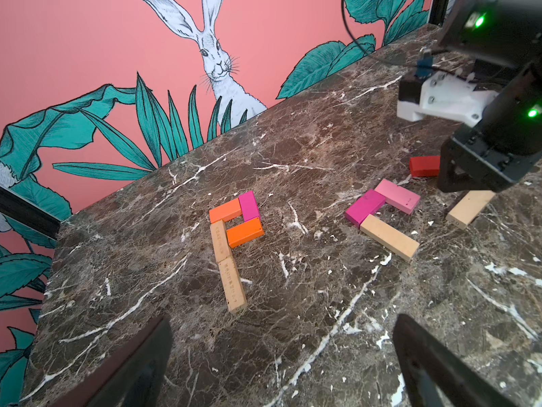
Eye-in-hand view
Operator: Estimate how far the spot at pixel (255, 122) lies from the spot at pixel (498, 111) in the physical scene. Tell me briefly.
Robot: ~47.7 centimetres
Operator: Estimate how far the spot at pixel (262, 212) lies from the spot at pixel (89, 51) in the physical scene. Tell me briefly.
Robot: ~43.0 centimetres
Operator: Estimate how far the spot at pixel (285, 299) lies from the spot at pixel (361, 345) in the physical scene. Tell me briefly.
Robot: ~10.6 centimetres
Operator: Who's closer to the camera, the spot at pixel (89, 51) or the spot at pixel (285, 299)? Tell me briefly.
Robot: Looks like the spot at pixel (285, 299).
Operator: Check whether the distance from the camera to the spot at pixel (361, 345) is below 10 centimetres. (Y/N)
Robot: N.
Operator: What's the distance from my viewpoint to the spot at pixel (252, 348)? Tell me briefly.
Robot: 30.0 centimetres from the camera.
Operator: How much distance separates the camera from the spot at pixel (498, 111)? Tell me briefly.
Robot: Its depth is about 19.1 centimetres.
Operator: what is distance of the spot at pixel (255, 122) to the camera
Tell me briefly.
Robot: I'd estimate 58.6 centimetres.
